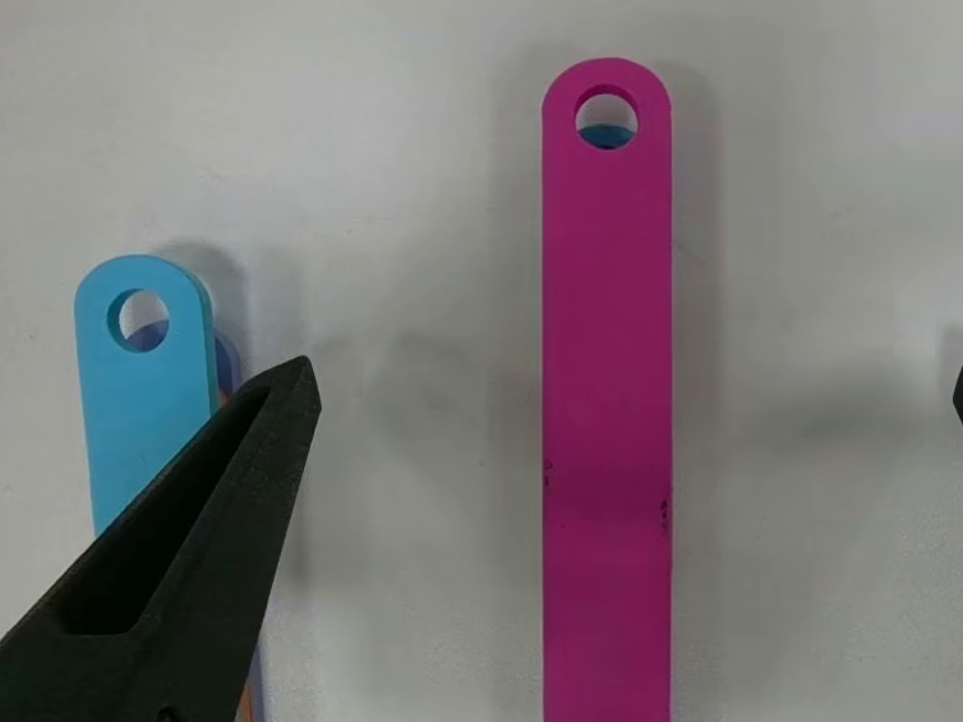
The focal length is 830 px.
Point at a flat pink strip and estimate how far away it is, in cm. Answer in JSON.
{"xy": [604, 460], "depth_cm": 12.4}
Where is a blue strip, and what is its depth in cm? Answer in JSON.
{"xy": [141, 381], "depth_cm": 12.5}
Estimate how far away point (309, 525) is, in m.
0.138
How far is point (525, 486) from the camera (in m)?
0.136
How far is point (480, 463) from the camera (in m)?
0.136
